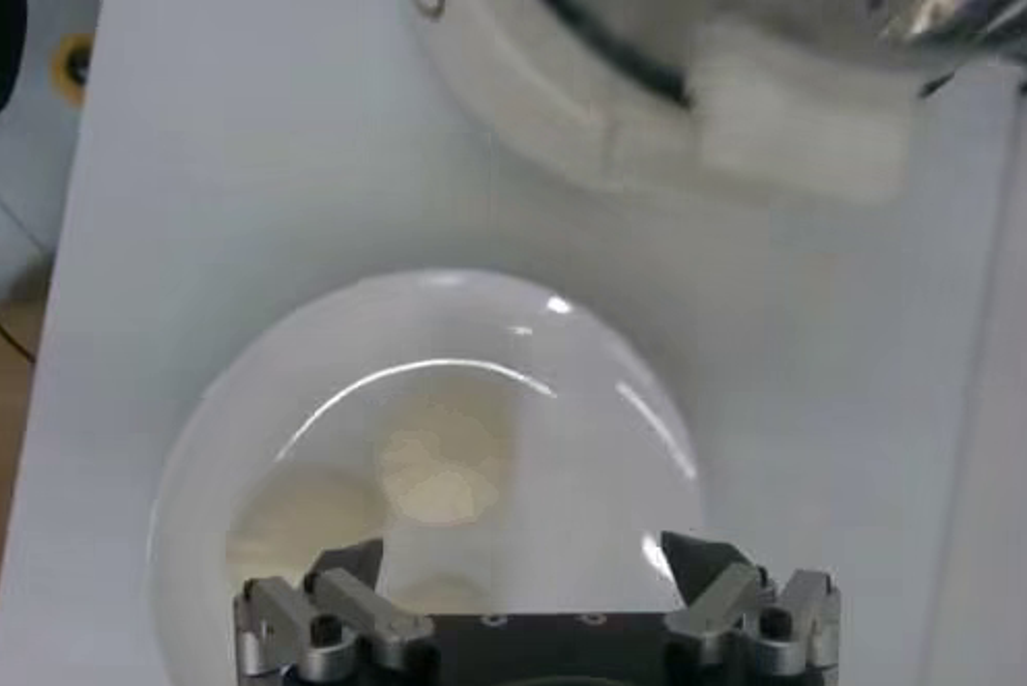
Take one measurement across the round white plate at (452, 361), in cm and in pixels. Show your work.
Real size ≈ 29.6 cm
Opposite edges: (149, 581), (664, 390)
Size in the image = √((664 - 149)² + (581 - 390)²) = 549 px
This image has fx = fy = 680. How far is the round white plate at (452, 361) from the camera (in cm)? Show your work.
Distance from the camera = focal length × real size / size in the image = 680 × 29.6 / 549 = 36.7 cm
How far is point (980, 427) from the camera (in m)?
0.495
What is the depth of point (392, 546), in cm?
39.0
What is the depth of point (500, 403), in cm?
40.0
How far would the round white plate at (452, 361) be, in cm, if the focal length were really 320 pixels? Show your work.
Distance from the camera = focal length × real size / size in the image = 320 × 29.6 / 549 = 17.3 cm
